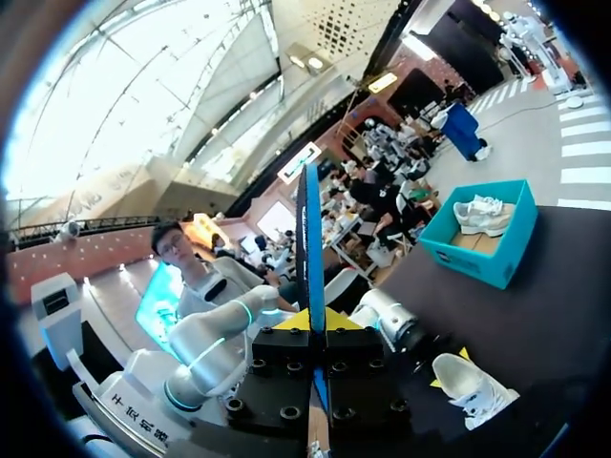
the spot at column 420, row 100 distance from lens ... 4.8 meters
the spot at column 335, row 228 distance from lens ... 2.8 meters
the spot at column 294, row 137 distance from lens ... 7.0 meters
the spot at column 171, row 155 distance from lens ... 3.7 meters
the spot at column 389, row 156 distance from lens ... 4.5 meters
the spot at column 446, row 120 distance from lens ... 2.1 meters
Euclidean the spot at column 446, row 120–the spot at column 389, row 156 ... 2.4 meters
